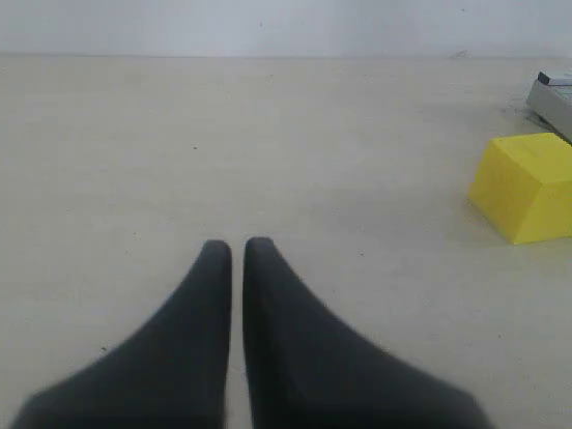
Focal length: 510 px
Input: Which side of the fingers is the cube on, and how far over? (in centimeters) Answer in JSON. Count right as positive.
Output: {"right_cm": 20.7}
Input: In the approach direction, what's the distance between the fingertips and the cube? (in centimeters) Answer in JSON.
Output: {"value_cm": 24.1}
